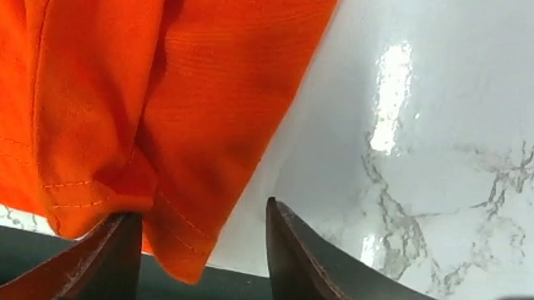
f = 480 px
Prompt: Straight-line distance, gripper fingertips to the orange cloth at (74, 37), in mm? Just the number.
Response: 64

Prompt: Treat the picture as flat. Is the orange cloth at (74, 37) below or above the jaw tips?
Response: above

